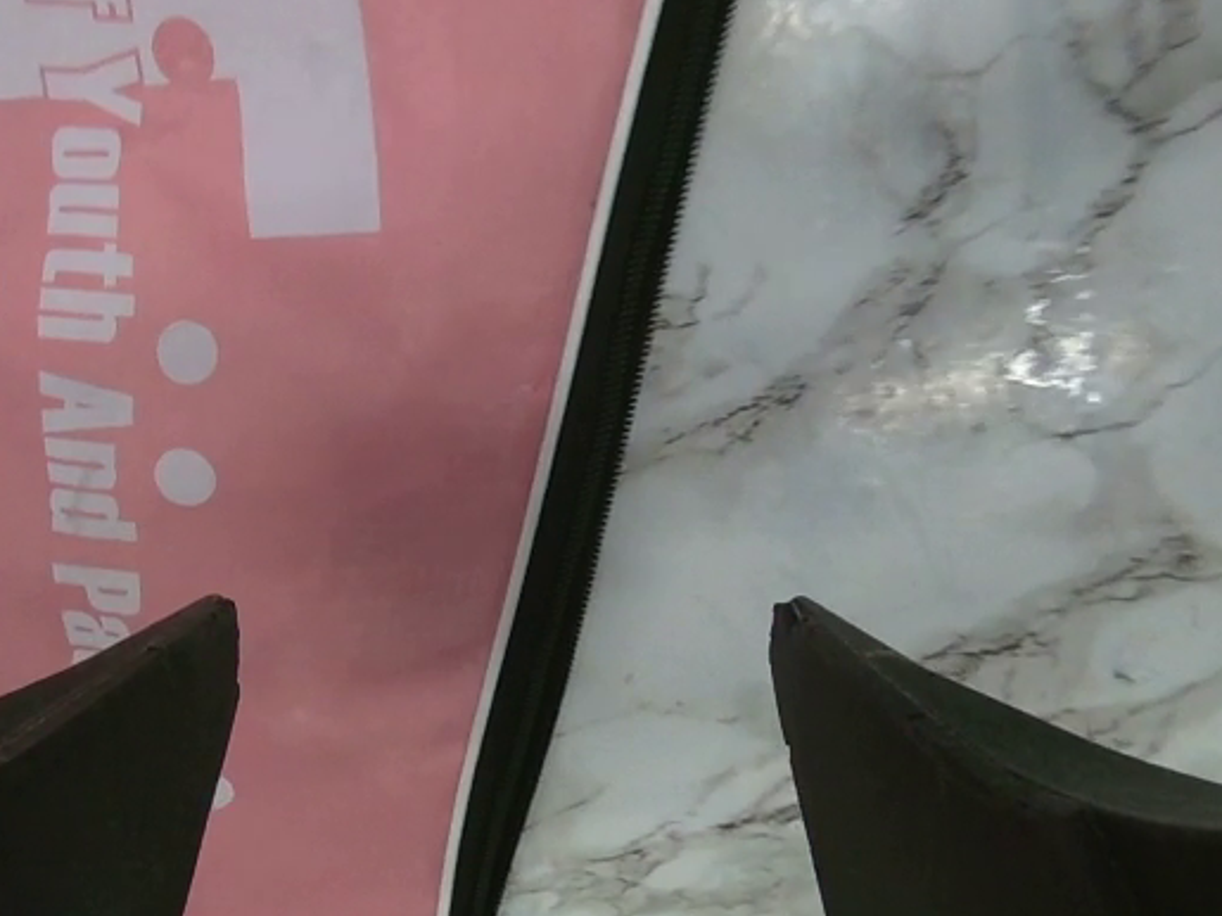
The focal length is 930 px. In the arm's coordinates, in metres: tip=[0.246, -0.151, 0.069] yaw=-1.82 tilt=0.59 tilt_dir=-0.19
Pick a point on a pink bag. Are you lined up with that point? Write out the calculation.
Pink bag: pixel (257, 233)
Where the gripper would land: (521, 543)
Offset right in the image: about -0.048 m
Offset up in the image: about 0.059 m
Image right, in the arm's axes = (cos(yaw), sin(yaw)) = (cos(-1.82), sin(-1.82)) = (-0.247, -0.969)
Image up, in the arm's axes = (-sin(yaw), cos(yaw)) = (0.969, -0.247)
Move = offset right * image right + offset up * image up = -0.048 * (-0.247, -0.969) + 0.059 * (0.969, -0.247) = (0.069, 0.032) m
Goal = tip + move = (0.246, -0.151) + (0.069, 0.032) = (0.315, -0.119) m
Length of the move = sqrt(0.069^2 + 0.032^2) = 0.076 m
Lined up (within 0.02 m)? 0.076 >= 0.02, so no
